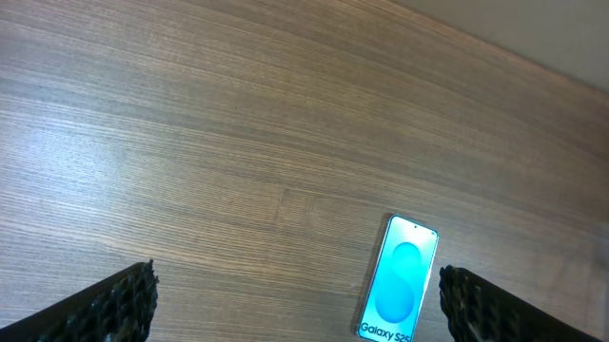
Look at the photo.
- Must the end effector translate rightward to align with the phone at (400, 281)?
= Yes.
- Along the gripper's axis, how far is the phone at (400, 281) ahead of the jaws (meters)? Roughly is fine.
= 0.20
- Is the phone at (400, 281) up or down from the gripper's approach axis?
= down
